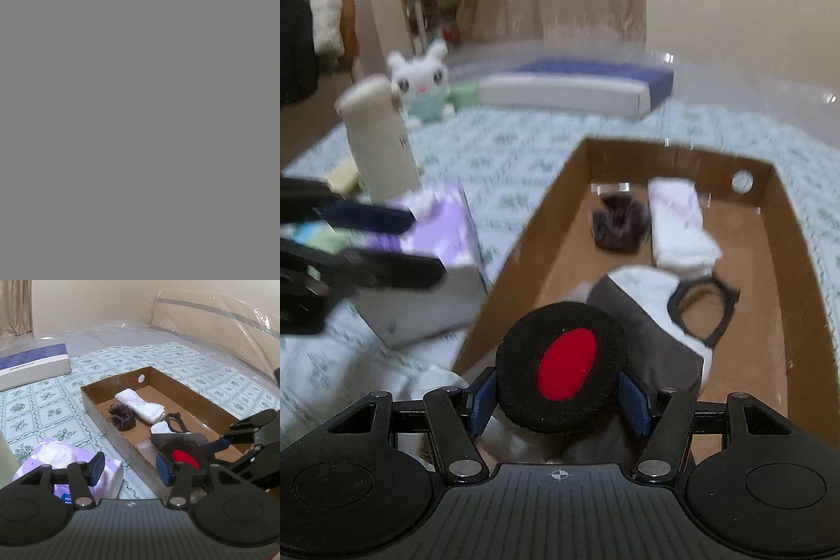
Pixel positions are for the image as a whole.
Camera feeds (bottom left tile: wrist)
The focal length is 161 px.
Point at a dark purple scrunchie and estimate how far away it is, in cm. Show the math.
Location: (122, 418)
Edge pixels: (118, 402), (126, 430)
Apparent size = sqrt((126 - 118)**2 + (430 - 402)**2) = 29 px
True size ~ 6.1 cm
Distance from the camera = focal length * true size / apparent size = 161 * 6.1 / 29 = 33.9 cm
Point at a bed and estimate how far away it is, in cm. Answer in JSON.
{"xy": [28, 418], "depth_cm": 34.3}
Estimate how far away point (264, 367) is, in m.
0.792
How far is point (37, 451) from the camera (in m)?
0.197
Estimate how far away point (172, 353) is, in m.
0.792
